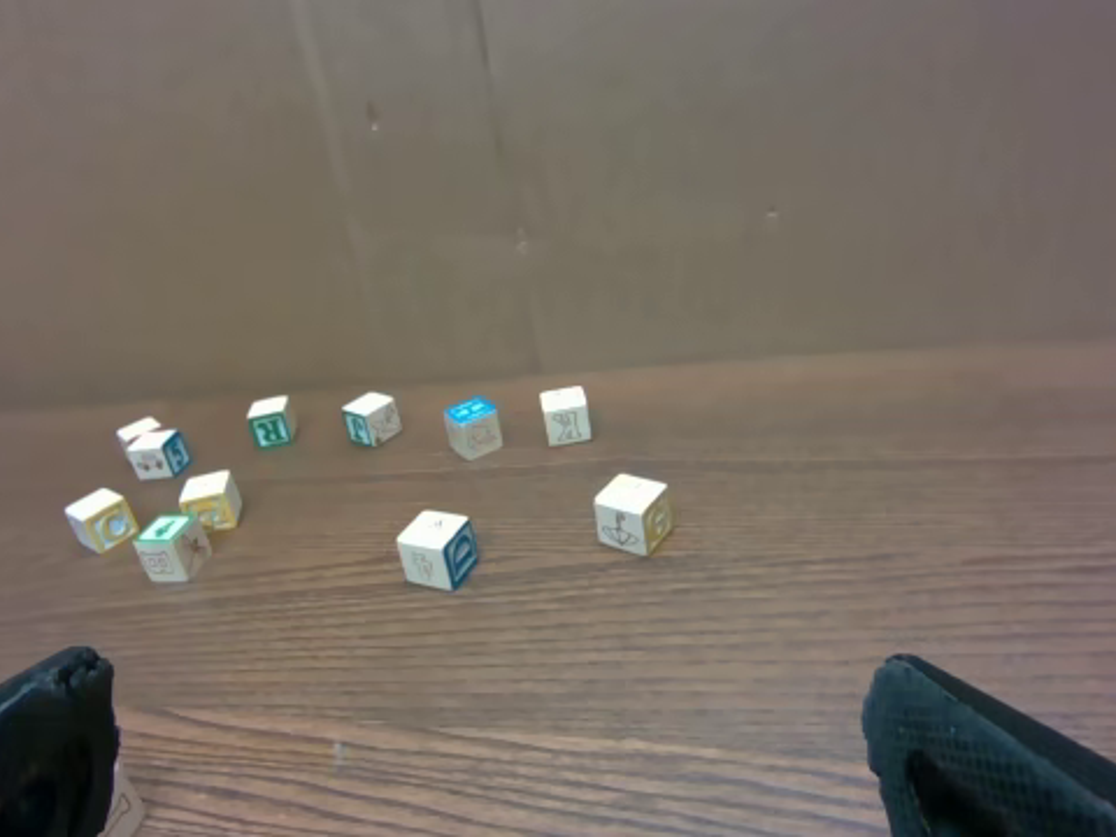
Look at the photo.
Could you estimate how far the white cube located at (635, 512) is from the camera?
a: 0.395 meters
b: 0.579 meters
a
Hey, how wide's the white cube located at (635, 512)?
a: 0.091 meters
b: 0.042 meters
b
